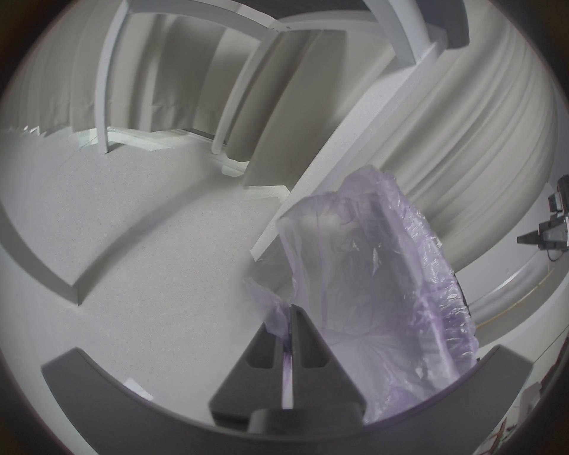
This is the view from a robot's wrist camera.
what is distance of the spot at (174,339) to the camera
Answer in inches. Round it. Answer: 6 inches
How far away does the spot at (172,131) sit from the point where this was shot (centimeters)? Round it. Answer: 40 centimeters
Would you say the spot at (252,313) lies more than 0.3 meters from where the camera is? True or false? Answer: false
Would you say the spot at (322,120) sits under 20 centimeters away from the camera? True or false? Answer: false
